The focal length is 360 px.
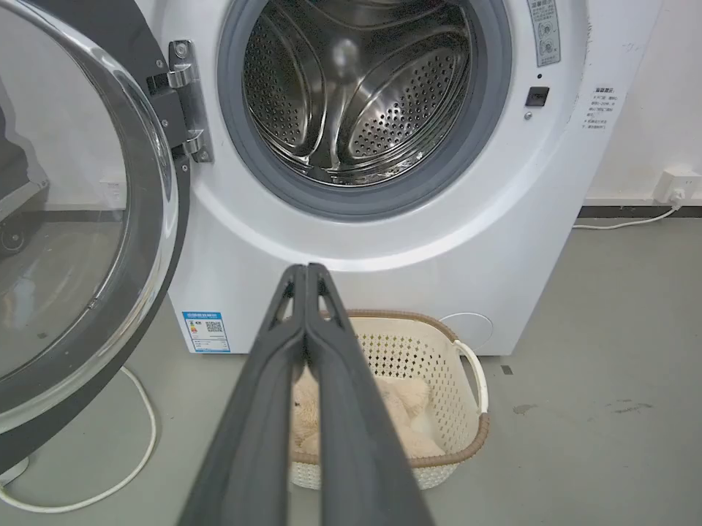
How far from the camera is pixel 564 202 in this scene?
0.493 meters

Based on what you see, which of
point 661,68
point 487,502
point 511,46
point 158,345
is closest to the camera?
point 511,46

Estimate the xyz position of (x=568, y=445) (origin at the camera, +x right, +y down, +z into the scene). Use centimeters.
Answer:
(34.6, 29.1, 59.6)

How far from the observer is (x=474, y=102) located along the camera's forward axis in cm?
44.0

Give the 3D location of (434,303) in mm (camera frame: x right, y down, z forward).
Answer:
(134, 67, 597)

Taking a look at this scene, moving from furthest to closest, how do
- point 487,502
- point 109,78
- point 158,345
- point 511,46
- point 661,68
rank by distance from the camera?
point 661,68 > point 158,345 > point 487,502 > point 511,46 > point 109,78

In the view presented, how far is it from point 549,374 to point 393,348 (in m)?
0.316

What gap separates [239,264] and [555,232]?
45.7cm

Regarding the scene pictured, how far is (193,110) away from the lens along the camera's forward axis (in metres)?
0.406

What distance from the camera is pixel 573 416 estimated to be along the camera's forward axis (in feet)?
2.084

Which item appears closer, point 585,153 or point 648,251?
point 585,153

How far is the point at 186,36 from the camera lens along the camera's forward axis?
1.203 feet

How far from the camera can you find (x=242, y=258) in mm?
526

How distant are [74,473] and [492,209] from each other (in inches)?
29.07

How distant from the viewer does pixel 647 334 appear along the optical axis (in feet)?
2.578

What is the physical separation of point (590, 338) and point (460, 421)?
43.5cm

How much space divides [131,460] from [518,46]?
0.772 m

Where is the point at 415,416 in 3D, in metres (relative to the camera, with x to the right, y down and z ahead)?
(0.101, 0.242, 0.578)

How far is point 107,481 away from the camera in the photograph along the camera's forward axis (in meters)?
0.502

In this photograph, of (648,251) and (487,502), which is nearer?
(487,502)

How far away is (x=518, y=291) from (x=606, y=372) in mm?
298

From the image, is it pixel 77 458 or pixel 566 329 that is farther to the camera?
pixel 566 329

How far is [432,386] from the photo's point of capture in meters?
0.615
